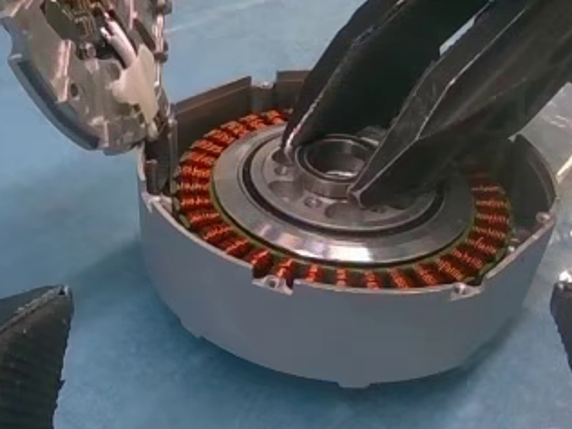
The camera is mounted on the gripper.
real distance the surface at (324, 113) to the surface at (484, 51) ... 39 millimeters
point-to-point distance the surface at (305, 344)–the surface at (543, 219) ... 60 millimeters
the surface at (324, 113) distance from viewpoint ... 171 millimeters
range the surface at (256, 417) to the surface at (502, 78) ... 85 millimeters
the surface at (484, 51) camera distance ... 151 millimeters
the surface at (305, 344) depth value ... 142 millimeters
the surface at (502, 78) range from camera ... 149 millimeters
camera range to the surface at (256, 417) ... 145 millimeters
